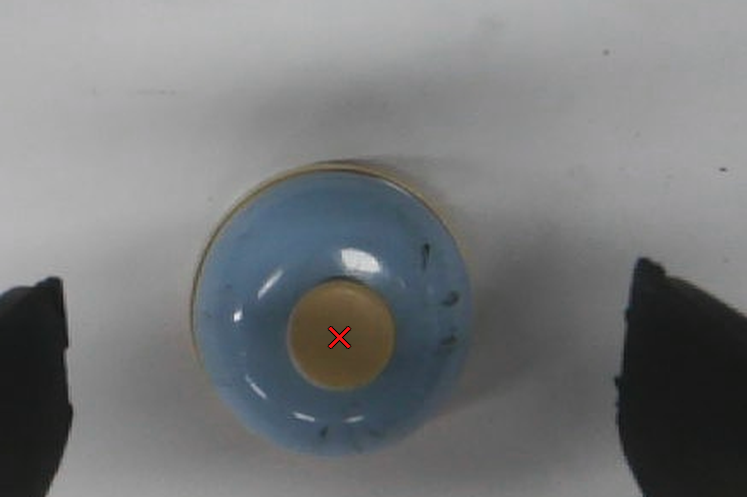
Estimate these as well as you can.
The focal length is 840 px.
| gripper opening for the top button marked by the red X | 2.0 centimetres |
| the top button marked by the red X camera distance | 15.5 centimetres |
